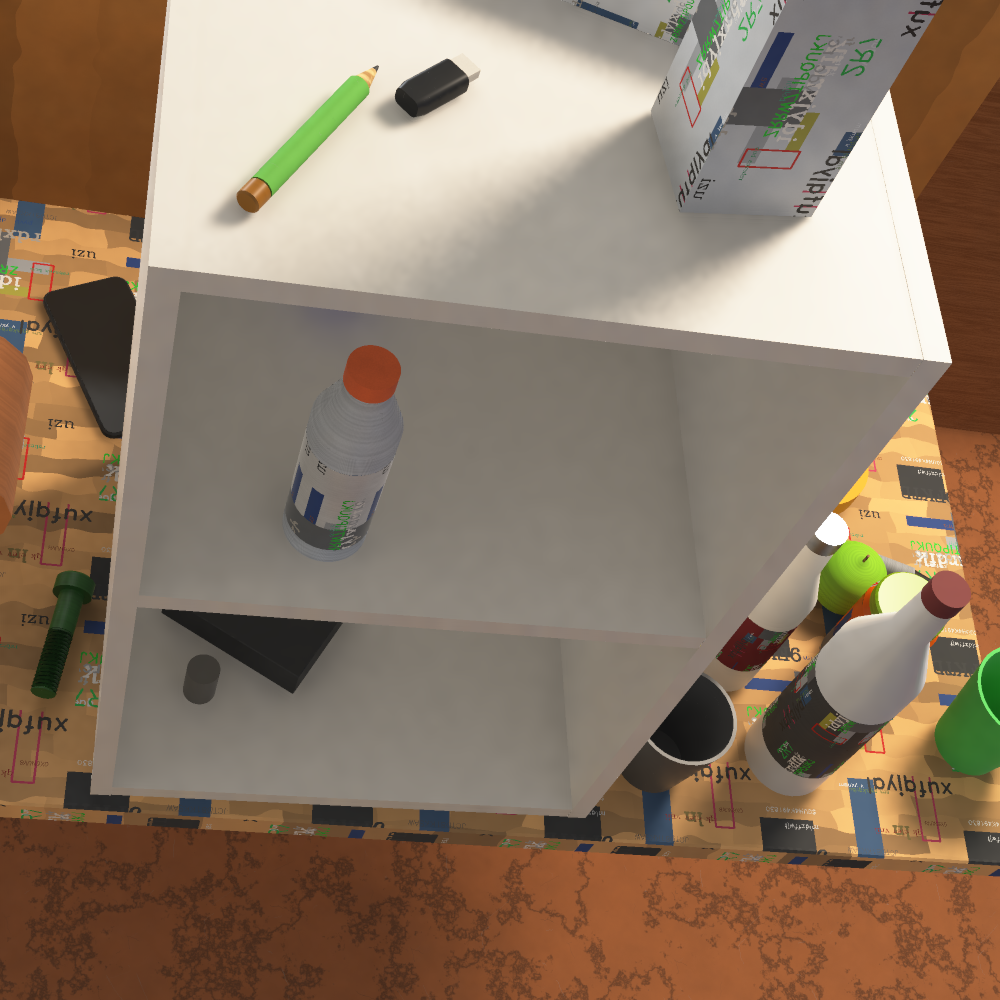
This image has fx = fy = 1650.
Seen from the camera, which is farther off, the phone located at (97, 343) or the bottle located at (850, 690)?

The phone.

Does point (203, 839) appear deeper in the image than the cup located at (686, 738)? Return a boolean.

true

Tell me by how much point (917, 716) is farther from the camera than point (861, 80).

About 2.3 ft further away.

